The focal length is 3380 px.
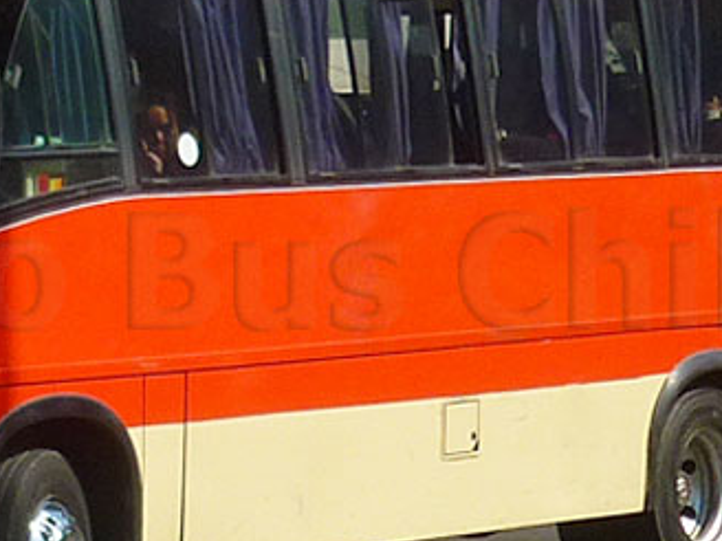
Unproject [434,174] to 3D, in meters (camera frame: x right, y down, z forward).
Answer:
(0.29, -0.37, 13.16)

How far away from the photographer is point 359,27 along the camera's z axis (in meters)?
13.0

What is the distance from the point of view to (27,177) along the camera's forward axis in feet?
37.8

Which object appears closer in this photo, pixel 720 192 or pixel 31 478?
pixel 31 478

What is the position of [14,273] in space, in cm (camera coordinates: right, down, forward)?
(-117, 1, 1142)

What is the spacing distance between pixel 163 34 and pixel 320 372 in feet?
4.64

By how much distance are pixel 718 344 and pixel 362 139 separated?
220cm

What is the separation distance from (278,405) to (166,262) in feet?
2.55

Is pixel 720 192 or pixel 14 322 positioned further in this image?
pixel 720 192

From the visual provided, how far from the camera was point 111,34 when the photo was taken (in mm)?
11966

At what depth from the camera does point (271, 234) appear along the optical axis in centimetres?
1247

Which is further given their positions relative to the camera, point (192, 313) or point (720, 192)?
point (720, 192)

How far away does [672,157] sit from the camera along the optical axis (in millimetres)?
14166

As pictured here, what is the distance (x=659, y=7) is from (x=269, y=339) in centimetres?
280

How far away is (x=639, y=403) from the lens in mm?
13973

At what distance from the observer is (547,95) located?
13727 mm

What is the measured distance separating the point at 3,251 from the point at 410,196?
2.19m

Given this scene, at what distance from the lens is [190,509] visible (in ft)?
39.7

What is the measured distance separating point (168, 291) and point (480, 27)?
2.14m

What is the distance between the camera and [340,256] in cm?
1271

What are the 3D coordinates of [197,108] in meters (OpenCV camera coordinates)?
(-0.60, -0.59, 12.29)
